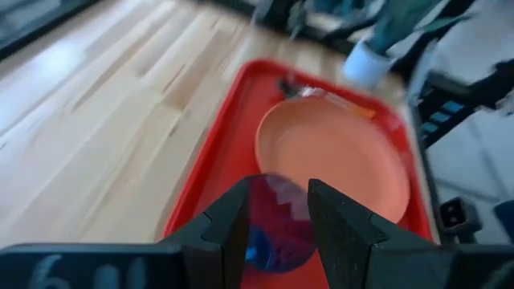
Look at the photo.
Input: how much left or right till im lined up with the tray near (226, 163)
Answer in centimetres. Tell me briefly.
Output: About 6.0 centimeters left, I think.
Input: camera to the tray near (226, 163) distance pls
Answer in centimetres. Tell me briefly.
Output: I'd estimate 38.9 centimeters.
